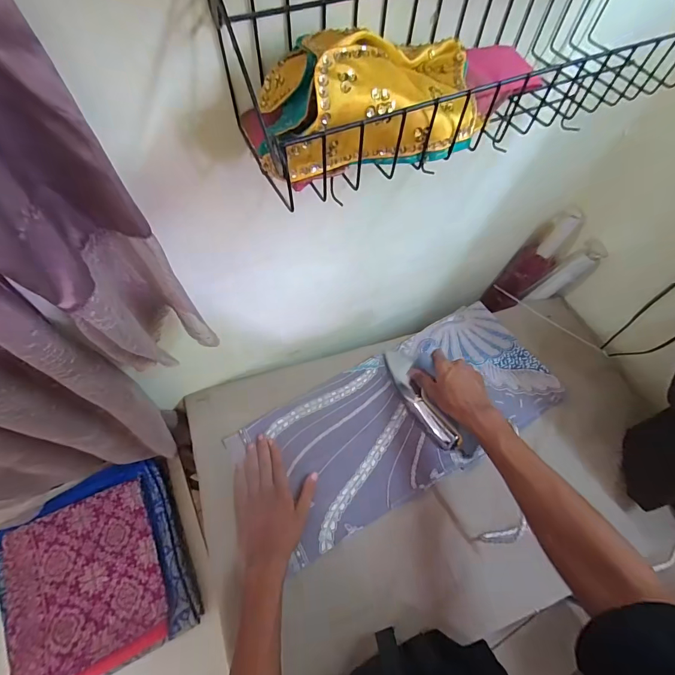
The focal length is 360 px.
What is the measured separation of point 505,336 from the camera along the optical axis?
2.449 feet

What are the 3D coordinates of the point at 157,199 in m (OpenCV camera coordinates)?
(-0.161, -0.123, 0.324)

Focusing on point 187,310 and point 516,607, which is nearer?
point 187,310

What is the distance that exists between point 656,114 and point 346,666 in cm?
92.3

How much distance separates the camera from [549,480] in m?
0.40

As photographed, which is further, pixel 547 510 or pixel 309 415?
pixel 309 415

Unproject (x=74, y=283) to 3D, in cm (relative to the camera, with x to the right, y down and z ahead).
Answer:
(-20.4, -4.2, 28.1)

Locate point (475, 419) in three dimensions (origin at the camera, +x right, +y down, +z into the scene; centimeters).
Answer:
(19.1, 11.3, 50.1)

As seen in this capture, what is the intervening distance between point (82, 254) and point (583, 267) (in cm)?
85.5

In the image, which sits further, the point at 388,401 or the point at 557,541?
the point at 388,401

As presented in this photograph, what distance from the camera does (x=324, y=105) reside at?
0.22 meters

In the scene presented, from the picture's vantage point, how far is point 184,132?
11.42 inches

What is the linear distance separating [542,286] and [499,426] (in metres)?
0.48

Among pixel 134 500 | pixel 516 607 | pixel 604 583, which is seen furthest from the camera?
pixel 134 500

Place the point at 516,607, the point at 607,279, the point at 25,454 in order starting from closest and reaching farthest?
the point at 25,454 < the point at 516,607 < the point at 607,279

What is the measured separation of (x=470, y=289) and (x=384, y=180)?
519 millimetres

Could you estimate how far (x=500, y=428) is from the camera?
47.4 centimetres

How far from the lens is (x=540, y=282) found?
0.81 meters

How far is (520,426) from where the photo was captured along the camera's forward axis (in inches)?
26.72

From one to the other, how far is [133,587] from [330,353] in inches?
20.49

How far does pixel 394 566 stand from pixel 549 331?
56.2cm

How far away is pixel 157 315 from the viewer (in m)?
0.45

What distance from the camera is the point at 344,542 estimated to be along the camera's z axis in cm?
54.9
